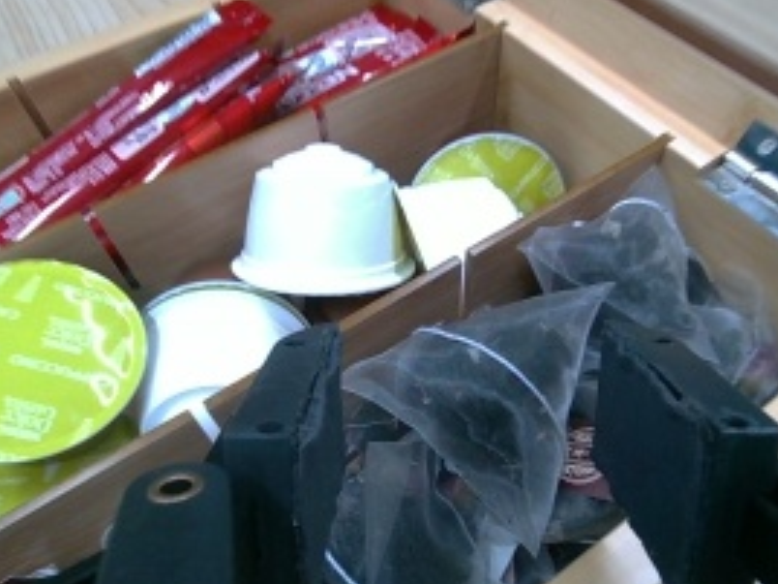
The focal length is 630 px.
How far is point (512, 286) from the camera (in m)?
0.167
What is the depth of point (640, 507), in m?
0.083
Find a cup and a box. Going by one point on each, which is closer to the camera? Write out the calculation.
Cup: pixel (320, 242), depth ≈ 16.5 cm
Box: pixel (587, 71), depth ≈ 18.9 cm
Compare the depths: 16.5 < 18.9
Answer: cup
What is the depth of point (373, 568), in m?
0.129
